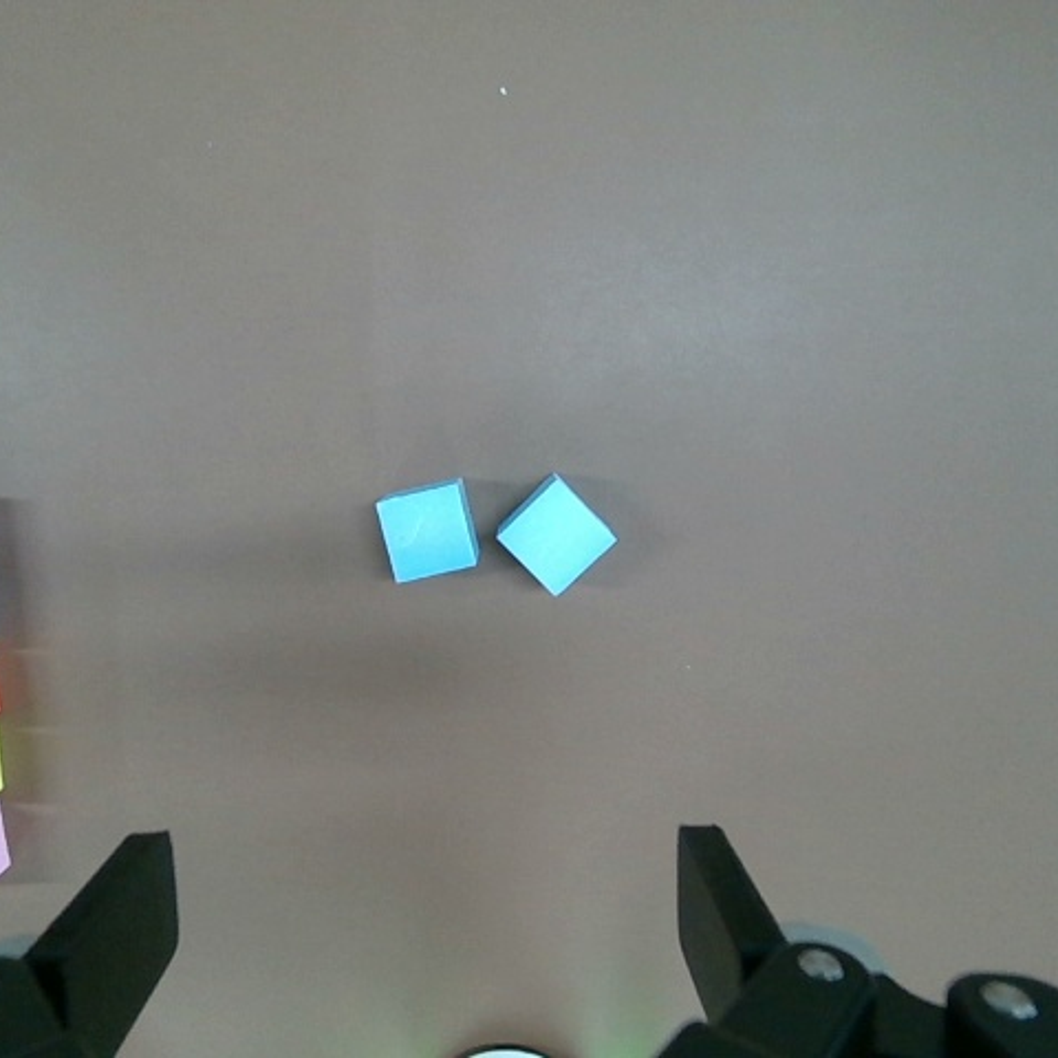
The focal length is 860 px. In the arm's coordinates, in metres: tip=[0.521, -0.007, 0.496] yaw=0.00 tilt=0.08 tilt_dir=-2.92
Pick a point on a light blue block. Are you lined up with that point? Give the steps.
Light blue block: pixel (554, 534)
Spot straight below the gripper: (513, 532)
Offset right in the picture ≈ 0.029 m
Offset up in the picture ≈ -0.002 m
Picture right, in the arm's axes = (cos(yaw), sin(yaw)) = (cos(0.00), sin(0.00)) = (1.000, 0.000)
Picture up, in the arm's axes = (-sin(yaw), cos(yaw)) = (0.000, 1.000)
Move = offset right × picture right + offset up × picture up = 0.029 × (1.000, 0.000) + (-0.002) × (0.000, 1.000) = (0.029, -0.002) m
Goal = tip + move = (0.521, -0.007) + (0.029, -0.002) = (0.550, -0.009) m
Distance to move = √(0.029² + (-0.002)²) = 0.029 m
Lined up (within 0.02 m)? 0.029 ≥ 0.02, so no
